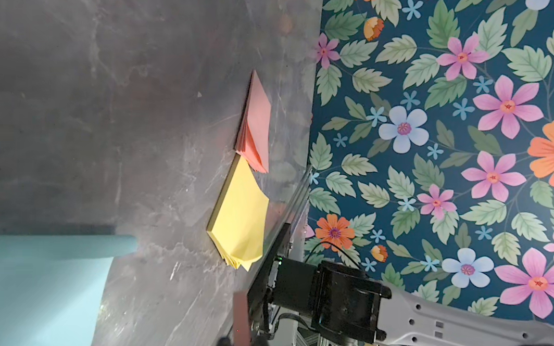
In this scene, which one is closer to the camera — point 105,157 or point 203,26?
point 105,157

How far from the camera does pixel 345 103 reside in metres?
0.734

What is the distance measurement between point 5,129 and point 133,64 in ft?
0.220

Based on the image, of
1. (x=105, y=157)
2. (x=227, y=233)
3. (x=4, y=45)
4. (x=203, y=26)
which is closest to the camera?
(x=4, y=45)

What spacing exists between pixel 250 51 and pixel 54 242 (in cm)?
22.6

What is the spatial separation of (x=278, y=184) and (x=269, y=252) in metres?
0.092

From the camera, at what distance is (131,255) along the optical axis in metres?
0.185

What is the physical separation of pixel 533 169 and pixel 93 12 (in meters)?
0.784

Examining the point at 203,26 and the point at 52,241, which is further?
the point at 203,26

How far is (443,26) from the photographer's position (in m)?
0.640

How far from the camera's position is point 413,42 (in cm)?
66.2

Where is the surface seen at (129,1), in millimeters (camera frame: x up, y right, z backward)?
(72, -67, -149)

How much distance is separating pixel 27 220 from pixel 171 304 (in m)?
0.138

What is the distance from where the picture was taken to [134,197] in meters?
0.178

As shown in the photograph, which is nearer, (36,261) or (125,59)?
(36,261)

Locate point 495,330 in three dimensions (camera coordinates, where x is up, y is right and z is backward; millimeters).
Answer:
(-161, 238, -412)

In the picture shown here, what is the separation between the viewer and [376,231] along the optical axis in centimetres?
82.4

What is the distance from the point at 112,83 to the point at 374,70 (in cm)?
62.6

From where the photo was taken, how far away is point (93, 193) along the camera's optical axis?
148 millimetres

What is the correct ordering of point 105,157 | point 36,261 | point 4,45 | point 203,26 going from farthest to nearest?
point 203,26 > point 105,157 > point 36,261 > point 4,45

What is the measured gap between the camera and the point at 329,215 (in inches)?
33.06

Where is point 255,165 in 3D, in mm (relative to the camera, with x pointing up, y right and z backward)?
(7, -23, -344)

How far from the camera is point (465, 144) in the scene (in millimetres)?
705
